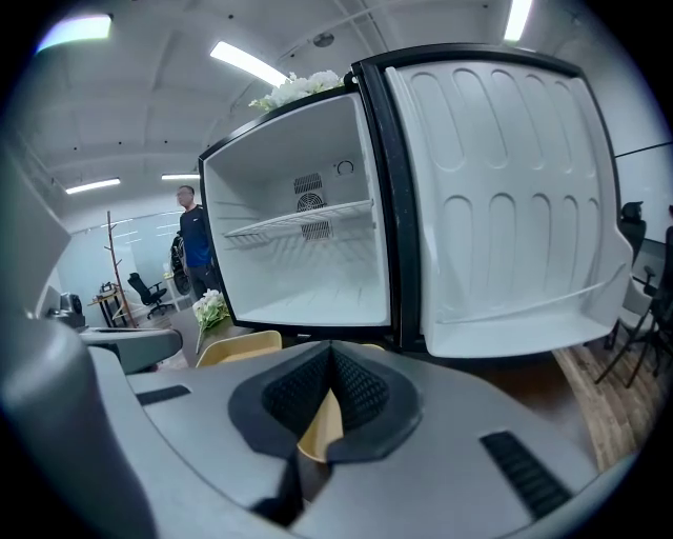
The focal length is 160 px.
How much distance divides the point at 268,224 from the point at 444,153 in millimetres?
342

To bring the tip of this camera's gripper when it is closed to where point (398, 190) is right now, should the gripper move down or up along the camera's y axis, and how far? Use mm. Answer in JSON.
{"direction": "up", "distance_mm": 142}

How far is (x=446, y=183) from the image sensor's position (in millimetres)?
154

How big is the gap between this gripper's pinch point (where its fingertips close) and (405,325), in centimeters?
16.4

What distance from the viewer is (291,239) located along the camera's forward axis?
51.3 centimetres

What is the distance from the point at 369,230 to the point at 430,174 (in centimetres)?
29.1

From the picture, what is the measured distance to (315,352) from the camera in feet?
0.307

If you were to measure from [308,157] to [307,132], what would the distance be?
11.7 centimetres

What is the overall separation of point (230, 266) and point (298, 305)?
20.3 centimetres

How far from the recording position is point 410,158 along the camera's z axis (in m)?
0.160

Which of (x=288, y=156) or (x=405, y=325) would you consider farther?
(x=288, y=156)

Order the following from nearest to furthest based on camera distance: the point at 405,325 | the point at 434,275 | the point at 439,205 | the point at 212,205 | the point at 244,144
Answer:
the point at 434,275, the point at 439,205, the point at 405,325, the point at 244,144, the point at 212,205

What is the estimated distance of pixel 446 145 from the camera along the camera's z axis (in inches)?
5.51

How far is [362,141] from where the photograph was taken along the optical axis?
0.748 feet

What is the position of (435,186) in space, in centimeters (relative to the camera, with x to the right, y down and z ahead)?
(12.1, -9.2, 15.9)

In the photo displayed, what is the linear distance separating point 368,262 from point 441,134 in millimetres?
364

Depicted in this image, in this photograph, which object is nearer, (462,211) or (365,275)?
(462,211)

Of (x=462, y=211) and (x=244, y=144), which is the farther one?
(x=244, y=144)

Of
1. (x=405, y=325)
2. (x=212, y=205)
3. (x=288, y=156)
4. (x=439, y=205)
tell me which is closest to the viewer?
(x=439, y=205)

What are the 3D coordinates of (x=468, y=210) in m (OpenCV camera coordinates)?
(0.161, -0.065, 0.151)

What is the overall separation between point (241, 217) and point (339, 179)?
0.305 meters

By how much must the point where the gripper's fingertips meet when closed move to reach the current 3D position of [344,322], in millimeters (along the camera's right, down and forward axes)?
(28, 64, 199)

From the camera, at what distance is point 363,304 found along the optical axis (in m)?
0.357

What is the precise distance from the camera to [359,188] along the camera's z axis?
16.66 inches

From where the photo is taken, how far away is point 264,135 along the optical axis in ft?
0.868

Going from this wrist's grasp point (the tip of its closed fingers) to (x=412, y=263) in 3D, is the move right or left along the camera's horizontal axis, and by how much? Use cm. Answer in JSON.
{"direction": "right", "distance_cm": 10.7}

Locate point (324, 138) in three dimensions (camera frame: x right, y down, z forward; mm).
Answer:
(-23, -298, 318)
